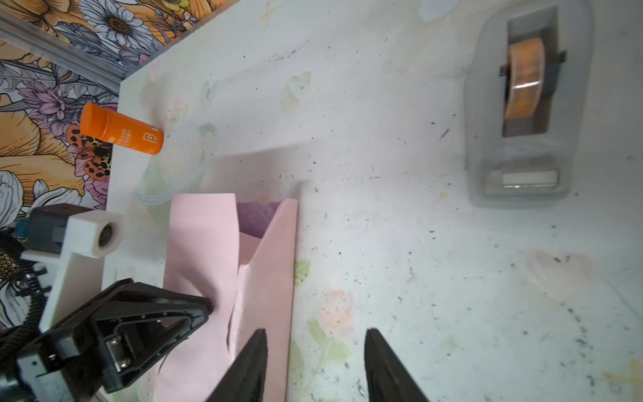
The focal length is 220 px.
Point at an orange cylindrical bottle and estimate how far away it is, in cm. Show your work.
Position in the image: (105, 124)
Opposite edges: (116, 144), (126, 116)
Size in the image = √((126 - 116)² + (144 - 116)²) = 30 px
Real size ≈ 5.0 cm
Depth = focal length · real size / size in the image = 220 · 5.0 / 30 = 36.7 cm
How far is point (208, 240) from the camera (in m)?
0.223
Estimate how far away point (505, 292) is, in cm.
16.8
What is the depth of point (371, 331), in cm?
9.5
